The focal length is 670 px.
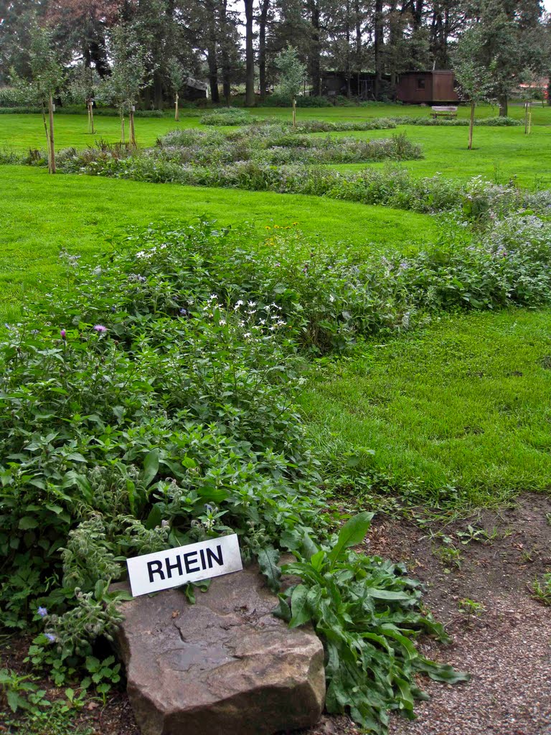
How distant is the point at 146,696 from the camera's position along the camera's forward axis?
91.7 inches

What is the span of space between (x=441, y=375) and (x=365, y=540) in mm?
2488

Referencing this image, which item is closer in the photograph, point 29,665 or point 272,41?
point 29,665

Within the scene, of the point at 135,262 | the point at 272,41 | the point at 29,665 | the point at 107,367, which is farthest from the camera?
the point at 272,41

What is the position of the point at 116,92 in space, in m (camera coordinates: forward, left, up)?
(20.02, 4.76, 8.23)

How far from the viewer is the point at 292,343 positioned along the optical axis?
18.0 ft

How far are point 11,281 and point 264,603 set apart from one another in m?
5.77

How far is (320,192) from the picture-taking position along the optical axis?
13961 mm

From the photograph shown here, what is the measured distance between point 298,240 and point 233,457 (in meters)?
5.42

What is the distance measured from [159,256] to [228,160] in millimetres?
11381

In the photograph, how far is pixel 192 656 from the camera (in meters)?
2.49

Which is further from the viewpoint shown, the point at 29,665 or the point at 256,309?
the point at 256,309

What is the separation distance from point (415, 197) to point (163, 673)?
38.1 feet

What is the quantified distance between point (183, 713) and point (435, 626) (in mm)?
1245

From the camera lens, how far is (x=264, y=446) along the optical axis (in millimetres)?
4004

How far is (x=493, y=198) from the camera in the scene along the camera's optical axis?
1145 cm

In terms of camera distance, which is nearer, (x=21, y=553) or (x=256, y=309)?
(x=21, y=553)

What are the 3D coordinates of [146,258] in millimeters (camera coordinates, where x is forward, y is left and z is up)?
(6230, 1202, 1014)

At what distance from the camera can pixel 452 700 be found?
2.63 metres

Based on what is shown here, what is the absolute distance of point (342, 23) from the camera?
5138 centimetres

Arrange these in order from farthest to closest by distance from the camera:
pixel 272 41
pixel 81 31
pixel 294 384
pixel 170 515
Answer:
pixel 272 41 → pixel 81 31 → pixel 294 384 → pixel 170 515

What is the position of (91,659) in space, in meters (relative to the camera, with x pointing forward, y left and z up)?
(2.61, 0.72, -1.14)

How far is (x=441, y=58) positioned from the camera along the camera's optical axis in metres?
53.8
